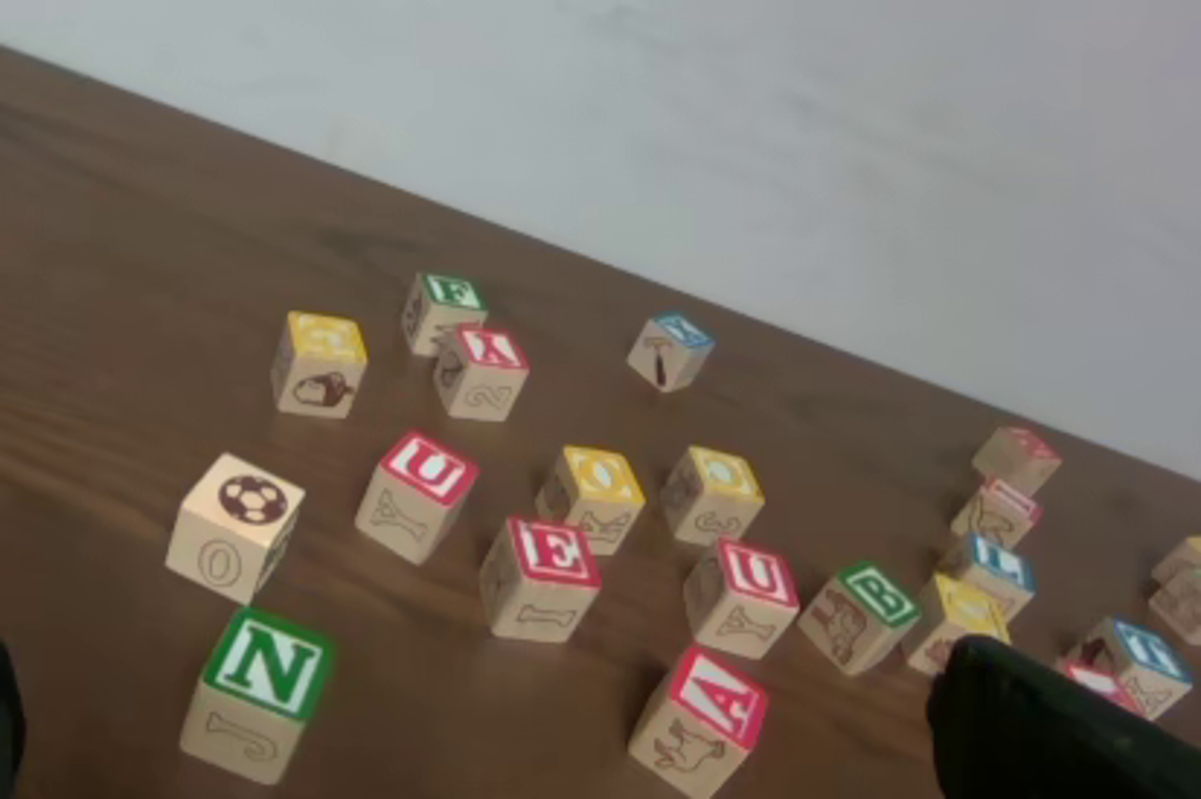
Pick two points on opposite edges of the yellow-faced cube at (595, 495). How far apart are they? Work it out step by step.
True size ≈ 3.8 cm
Endpoints: (554, 471), (636, 520)
Size in pixels = √((636 − 554)² + (520 − 471)²) = 96 px
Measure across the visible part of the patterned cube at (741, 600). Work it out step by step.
True size ≈ 4.2 cm
Endpoints: (685, 584), (794, 615)
Size in pixels = √((794 − 685)² + (615 − 584)²) = 113 px
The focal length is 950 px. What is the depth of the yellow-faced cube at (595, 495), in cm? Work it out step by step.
Distance from the camera = focal length × true size ÷ size in pixels = 950 × 3.8 ÷ 96 = 37.6 cm
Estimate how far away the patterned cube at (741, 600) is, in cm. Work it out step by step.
Distance from the camera = focal length × true size ÷ size in pixels = 950 × 4.2 ÷ 113 = 35.3 cm
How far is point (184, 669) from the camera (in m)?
0.277
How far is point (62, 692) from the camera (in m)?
0.257
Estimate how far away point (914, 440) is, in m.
0.586
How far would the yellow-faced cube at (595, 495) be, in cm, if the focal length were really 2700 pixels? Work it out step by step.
Distance from the camera = focal length × true size ÷ size in pixels = 2700 × 3.8 ÷ 96 = 106.9 cm
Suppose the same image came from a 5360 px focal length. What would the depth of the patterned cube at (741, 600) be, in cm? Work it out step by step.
Distance from the camera = focal length × true size ÷ size in pixels = 5360 × 4.2 ÷ 113 = 199.2 cm
